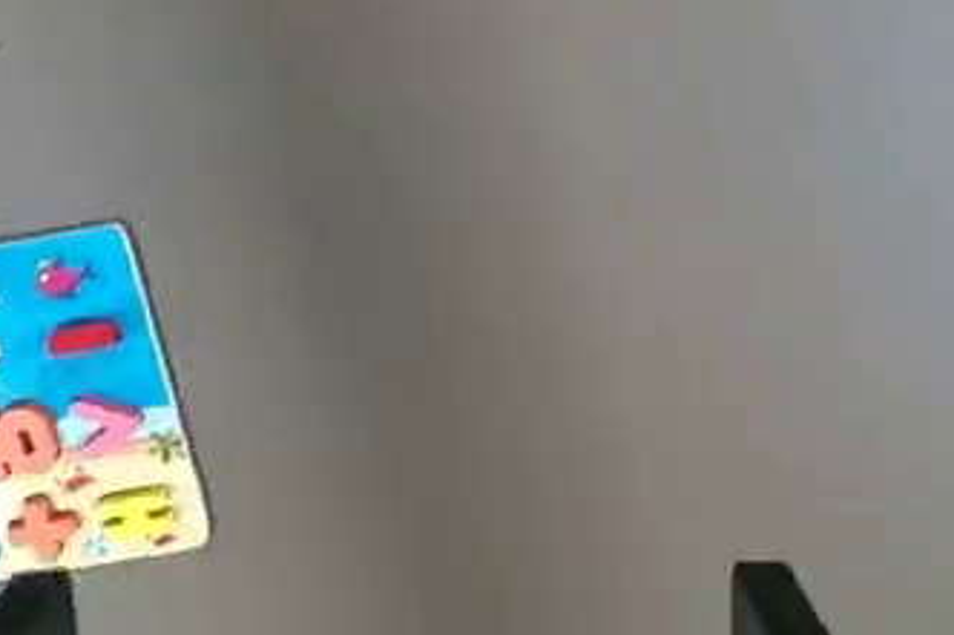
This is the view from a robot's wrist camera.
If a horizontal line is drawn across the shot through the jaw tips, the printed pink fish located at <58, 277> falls above it.
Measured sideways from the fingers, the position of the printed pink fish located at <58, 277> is 19 cm to the left.
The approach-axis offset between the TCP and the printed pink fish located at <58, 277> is 37 cm.
